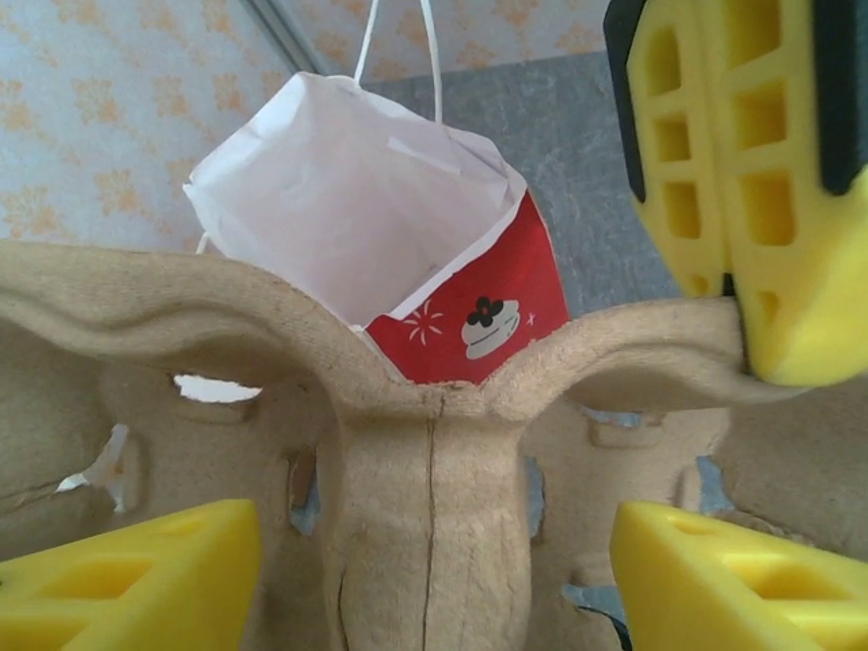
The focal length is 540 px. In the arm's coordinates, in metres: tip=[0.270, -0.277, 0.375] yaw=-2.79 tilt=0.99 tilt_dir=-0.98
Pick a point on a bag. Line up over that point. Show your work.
Bag: at (450, 277)
Spot straight below the gripper: (434, 524)
Gap right in the picture ≈ -0.033 m (measured in the arm's xy plane; from this camera angle, the point appears right of the landing spot)
Gap up in the picture ≈ 0.129 m
Picture right, in the arm's axes = (cos(yaw), sin(yaw)) = (cos(-2.79), sin(-2.79)) = (-0.939, -0.344)
Picture up, in the arm's axes = (-sin(yaw), cos(yaw)) = (0.344, -0.939)
Move = gap right × picture right + gap up × picture up = -0.033 × (-0.939, -0.344) + 0.129 × (0.344, -0.939) = (0.075, -0.110) m
New position = tip + move = (0.270, -0.277) + (0.075, -0.110) = (0.345, -0.387) m
Length of the move = √(0.075² + (-0.110)²) = 0.133 m
Already lined up (within 0.02 m)? 0.133 ≥ 0.02, so no
